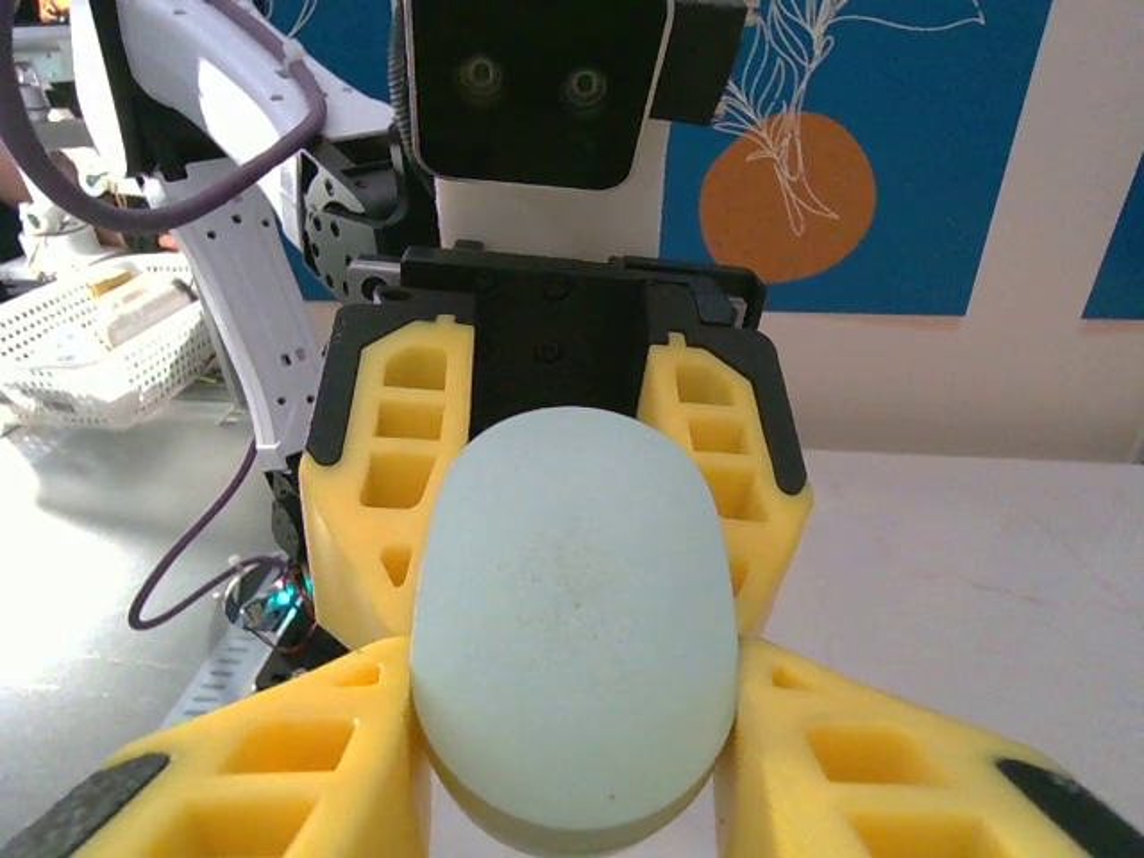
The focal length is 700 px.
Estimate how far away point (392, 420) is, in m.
0.12
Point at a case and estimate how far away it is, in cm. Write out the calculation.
Location: (576, 626)
Edges: (410, 640), (737, 620)
Apparent size = sqrt((737 - 410)^2 + (640 - 620)^2) = 328 px
Actual size ≈ 3.9 cm
Depth = focal length * actual size / apparent size = 700 * 3.9 / 328 = 8.3 cm
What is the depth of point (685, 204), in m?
0.67
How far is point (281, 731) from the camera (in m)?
0.07
